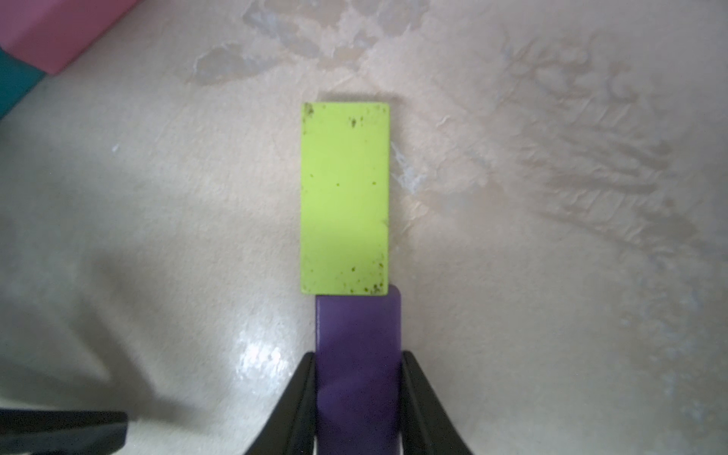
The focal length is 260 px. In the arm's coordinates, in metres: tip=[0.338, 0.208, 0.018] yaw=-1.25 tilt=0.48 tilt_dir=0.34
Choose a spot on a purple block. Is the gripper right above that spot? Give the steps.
Purple block: pixel (358, 327)
Where the gripper would land: (361, 371)
Gap right in the image ≈ 0.000 m
Gap up in the image ≈ 0.018 m
Image right, in the arm's axes = (cos(yaw), sin(yaw)) = (cos(-1.25), sin(-1.25)) = (0.315, -0.949)
Image up, in the arm's axes = (-sin(yaw), cos(yaw)) = (0.949, 0.315)
Move = gap right × image right + gap up × image up = 0.000 × (0.315, -0.949) + 0.018 × (0.949, 0.315) = (0.017, 0.006) m
New position = tip + move = (0.338, 0.208) + (0.017, 0.006) = (0.355, 0.214) m
Length of the move = √(0.017² + 0.006²) = 0.018 m
Lined up (within 0.02 m)? 0.018 < 0.02, so yes
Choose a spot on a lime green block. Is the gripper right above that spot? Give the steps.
Lime green block: pixel (344, 198)
Where the gripper would land: (361, 371)
Gap right in the image ≈ -0.005 m
Gap up in the image ≈ 0.060 m
Image right, in the arm's axes = (cos(yaw), sin(yaw)) = (cos(-1.25), sin(-1.25)) = (0.315, -0.949)
Image up, in the arm's axes = (-sin(yaw), cos(yaw)) = (0.949, 0.315)
Move = gap right × image right + gap up × image up = -0.005 × (0.315, -0.949) + 0.060 × (0.949, 0.315) = (0.055, 0.024) m
New position = tip + move = (0.338, 0.208) + (0.055, 0.024) = (0.393, 0.232) m
Length of the move = √(0.055² + 0.024²) = 0.060 m
Lined up (within 0.02 m)? 0.060 ≥ 0.02, so no
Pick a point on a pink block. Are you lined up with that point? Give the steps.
Pink block: pixel (60, 32)
Where the gripper would land: (361, 371)
Gap right in the image ≈ -0.110 m
Gap up in the image ≈ 0.116 m
Image right, in the arm's axes = (cos(yaw), sin(yaw)) = (cos(-1.25), sin(-1.25)) = (0.315, -0.949)
Image up, in the arm's axes = (-sin(yaw), cos(yaw)) = (0.949, 0.315)
Move = gap right × image right + gap up × image up = -0.110 × (0.315, -0.949) + 0.116 × (0.949, 0.315) = (0.075, 0.141) m
New position = tip + move = (0.338, 0.208) + (0.075, 0.141) = (0.413, 0.349) m
Length of the move = √(0.075² + 0.141²) = 0.160 m
Lined up (within 0.02 m)? 0.160 ≥ 0.02, so no
